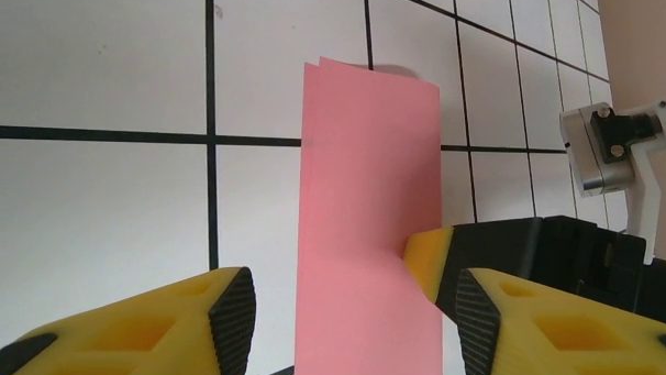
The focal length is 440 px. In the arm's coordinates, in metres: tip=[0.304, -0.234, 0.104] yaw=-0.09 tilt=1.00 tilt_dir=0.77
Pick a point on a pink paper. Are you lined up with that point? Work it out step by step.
Pink paper: pixel (367, 324)
Spot straight below the gripper: (169, 264)
Offset right in the image ~ 0.106 m
Offset up in the image ~ -0.036 m
Image right, in the arm's axes = (cos(yaw), sin(yaw)) = (cos(-0.09), sin(-0.09)) = (0.996, -0.090)
Image up, in the arm's axes = (-sin(yaw), cos(yaw)) = (0.090, 0.996)
Move = offset right * image right + offset up * image up = 0.106 * (0.996, -0.090) + (-0.036) * (0.090, 0.996) = (0.102, -0.045) m
Goal = tip + move = (0.304, -0.234) + (0.102, -0.045) = (0.406, -0.279) m
Length of the move = sqrt(0.102**2 + (-0.045)**2) = 0.111 m
Lined up (within 0.02 m)? 0.111 >= 0.02, so no
